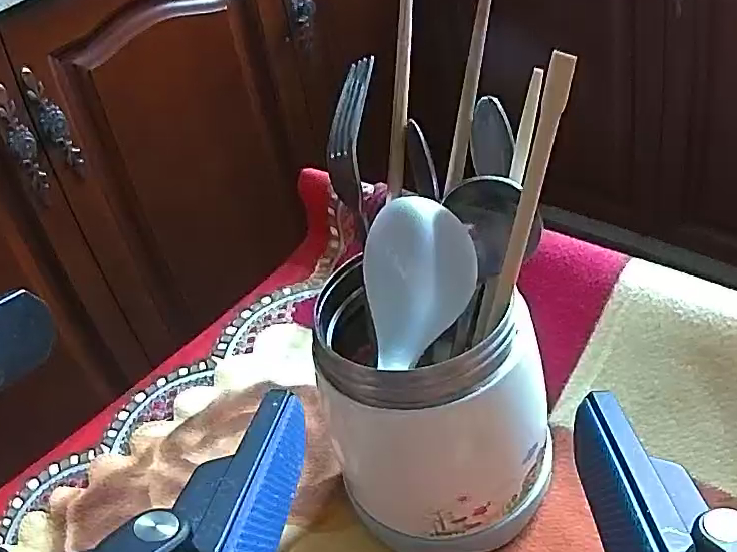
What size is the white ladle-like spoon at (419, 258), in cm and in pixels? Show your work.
Physical span ~ 5.9 cm
Edge pixels: (411, 195), (430, 346)
Span in the image = sqrt((430 - 411)**2 + (346 - 195)**2) = 152 px
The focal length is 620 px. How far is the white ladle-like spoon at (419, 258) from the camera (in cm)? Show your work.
Depth = focal length * physical span / span in the image = 620 * 5.9 / 152 = 24.1 cm
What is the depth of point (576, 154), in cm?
115.9
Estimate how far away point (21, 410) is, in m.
0.691
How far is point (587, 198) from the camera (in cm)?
120.8
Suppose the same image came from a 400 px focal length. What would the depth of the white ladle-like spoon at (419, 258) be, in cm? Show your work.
Depth = focal length * physical span / span in the image = 400 * 5.9 / 152 = 15.5 cm
